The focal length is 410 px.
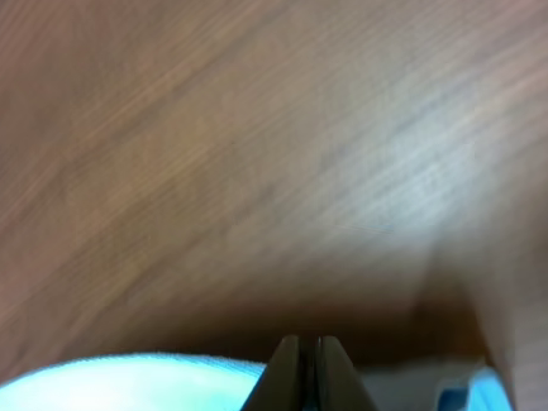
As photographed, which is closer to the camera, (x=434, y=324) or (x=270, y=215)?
(x=434, y=324)

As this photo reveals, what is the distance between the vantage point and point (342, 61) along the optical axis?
21.7cm

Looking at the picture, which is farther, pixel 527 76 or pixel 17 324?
pixel 17 324

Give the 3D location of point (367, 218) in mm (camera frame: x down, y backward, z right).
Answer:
(7, -214, 50)

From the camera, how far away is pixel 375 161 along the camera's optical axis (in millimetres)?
211

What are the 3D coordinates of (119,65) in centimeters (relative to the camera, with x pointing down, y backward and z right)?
(-9.6, -29.0, -10.4)

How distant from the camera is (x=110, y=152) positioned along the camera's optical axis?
0.298 metres

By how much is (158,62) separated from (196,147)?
63 mm

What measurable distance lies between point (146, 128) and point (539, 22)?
23.3 cm

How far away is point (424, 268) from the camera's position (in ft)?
0.660

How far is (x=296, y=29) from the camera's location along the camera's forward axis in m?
0.228

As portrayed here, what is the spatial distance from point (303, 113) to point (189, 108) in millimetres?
79

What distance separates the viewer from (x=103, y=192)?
304 millimetres

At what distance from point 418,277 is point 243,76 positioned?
0.495 feet

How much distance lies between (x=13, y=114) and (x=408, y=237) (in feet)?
1.059

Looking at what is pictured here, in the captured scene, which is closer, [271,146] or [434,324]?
[434,324]

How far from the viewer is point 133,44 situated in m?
0.284

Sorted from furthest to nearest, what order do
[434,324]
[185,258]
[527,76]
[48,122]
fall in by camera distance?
[48,122]
[185,258]
[434,324]
[527,76]

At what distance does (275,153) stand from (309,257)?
0.205 feet

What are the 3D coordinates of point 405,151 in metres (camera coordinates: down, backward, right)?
(-0.028, -0.203, 0.067)

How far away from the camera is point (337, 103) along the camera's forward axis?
21.9cm

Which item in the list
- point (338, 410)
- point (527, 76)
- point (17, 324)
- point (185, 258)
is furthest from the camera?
point (17, 324)

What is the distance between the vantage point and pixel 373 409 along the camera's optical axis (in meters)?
0.060
